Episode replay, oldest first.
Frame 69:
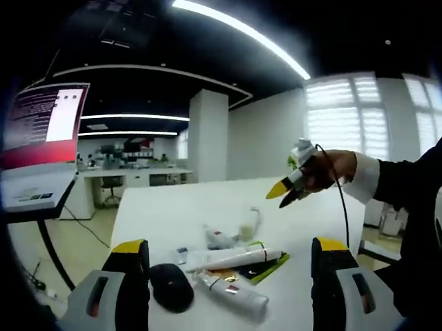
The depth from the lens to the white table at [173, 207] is 589 mm.
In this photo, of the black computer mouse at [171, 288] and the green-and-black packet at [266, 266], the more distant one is the green-and-black packet.
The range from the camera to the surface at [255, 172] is 3473 mm.
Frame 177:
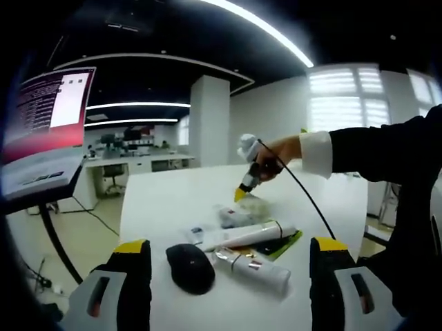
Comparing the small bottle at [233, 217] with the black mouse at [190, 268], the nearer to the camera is the black mouse.
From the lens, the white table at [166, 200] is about 479 mm away.
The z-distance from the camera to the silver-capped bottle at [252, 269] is 167 mm.
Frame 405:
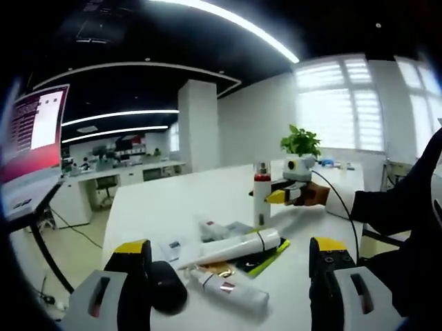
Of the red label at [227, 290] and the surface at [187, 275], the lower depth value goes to the red label at [227, 290].
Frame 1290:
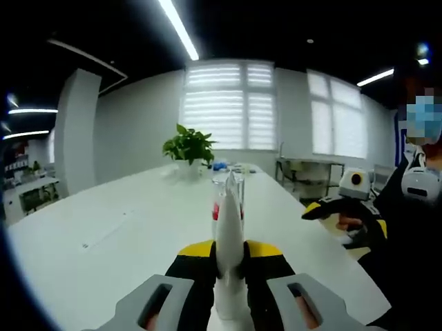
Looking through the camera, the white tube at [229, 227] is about 84 mm away.
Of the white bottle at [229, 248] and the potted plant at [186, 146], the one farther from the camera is the potted plant.
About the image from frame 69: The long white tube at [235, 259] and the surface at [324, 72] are 3186 mm apart.
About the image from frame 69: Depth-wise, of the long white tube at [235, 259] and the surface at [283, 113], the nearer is the long white tube at [235, 259].
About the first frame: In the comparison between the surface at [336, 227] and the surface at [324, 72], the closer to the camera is the surface at [336, 227].
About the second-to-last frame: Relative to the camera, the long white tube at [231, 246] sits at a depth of 229 mm.
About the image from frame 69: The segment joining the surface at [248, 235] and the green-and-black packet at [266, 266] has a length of 122 mm.
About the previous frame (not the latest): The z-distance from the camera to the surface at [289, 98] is 2403 mm.
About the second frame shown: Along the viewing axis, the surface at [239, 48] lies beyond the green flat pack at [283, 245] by 1589 mm.
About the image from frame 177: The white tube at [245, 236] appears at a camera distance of 256 mm.
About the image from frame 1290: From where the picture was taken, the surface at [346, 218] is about 219 mm away.
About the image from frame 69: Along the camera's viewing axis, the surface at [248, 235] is 350 mm out.
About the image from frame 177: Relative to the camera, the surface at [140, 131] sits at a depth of 4393 mm.
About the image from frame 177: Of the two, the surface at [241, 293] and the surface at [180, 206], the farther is the surface at [180, 206].
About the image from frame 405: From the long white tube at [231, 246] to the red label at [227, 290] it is 94 mm.
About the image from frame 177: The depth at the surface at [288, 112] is 2630 mm.
